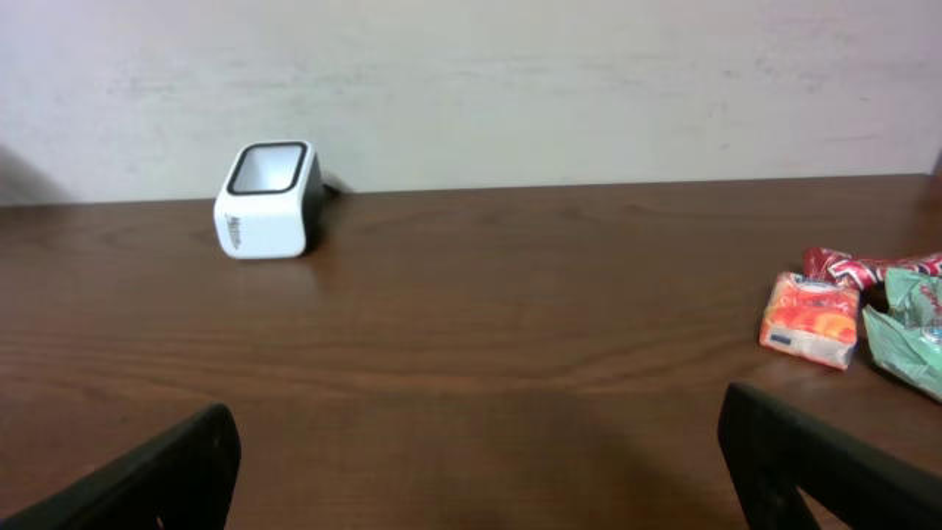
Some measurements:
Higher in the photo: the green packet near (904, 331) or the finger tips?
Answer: The green packet near (904, 331) is higher in the photo.
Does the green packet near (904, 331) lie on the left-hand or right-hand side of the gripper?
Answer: Right, that's it.
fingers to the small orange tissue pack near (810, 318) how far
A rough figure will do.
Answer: Roughly 34cm.
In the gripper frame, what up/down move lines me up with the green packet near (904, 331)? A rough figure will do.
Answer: It's 9cm down.
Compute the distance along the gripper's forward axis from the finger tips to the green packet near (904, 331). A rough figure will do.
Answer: About 18cm.
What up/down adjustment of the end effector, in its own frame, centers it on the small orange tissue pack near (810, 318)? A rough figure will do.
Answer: Move the gripper 10cm down.
